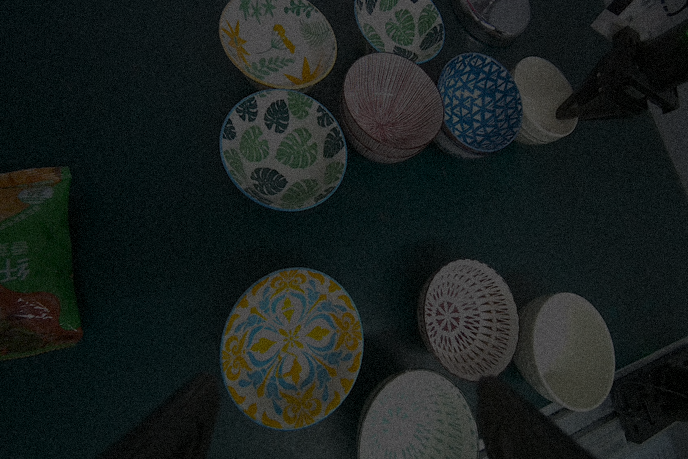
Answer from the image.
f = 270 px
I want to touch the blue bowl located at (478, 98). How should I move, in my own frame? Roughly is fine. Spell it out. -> Right: seventeen centimetres, then up: eight centimetres, then forward: thirty-four centimetres
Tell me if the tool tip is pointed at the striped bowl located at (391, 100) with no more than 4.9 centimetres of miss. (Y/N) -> N
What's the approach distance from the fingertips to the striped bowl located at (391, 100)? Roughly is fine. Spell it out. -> Thirty centimetres
